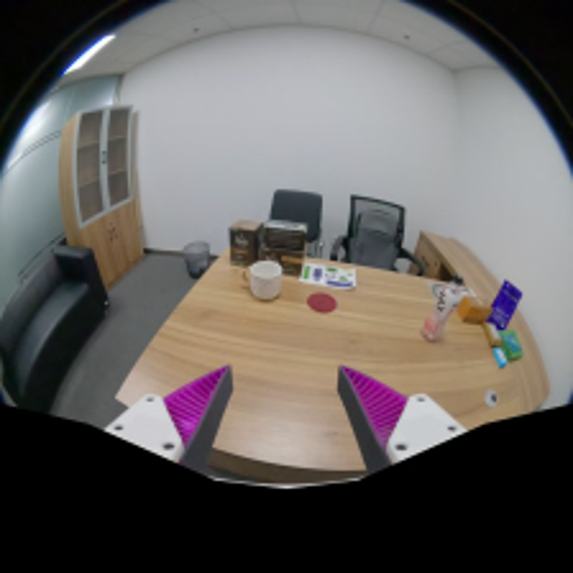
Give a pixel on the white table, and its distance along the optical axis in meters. No white table in view, so I can't say.
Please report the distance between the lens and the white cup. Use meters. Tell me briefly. The white cup has a depth from the camera of 0.599 m.
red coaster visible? yep
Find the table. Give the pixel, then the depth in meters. 244,359, 0.479 m
